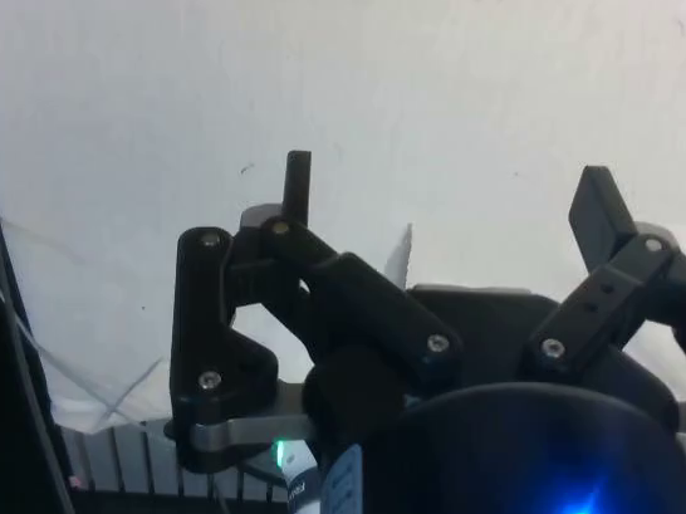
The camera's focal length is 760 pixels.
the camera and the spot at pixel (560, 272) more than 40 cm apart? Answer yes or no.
yes
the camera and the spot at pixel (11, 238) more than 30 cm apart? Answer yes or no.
yes
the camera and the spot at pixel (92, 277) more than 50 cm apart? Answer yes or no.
yes
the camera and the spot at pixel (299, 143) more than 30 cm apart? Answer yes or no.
yes
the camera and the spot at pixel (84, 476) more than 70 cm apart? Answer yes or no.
yes
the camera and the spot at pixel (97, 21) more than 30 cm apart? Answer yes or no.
yes
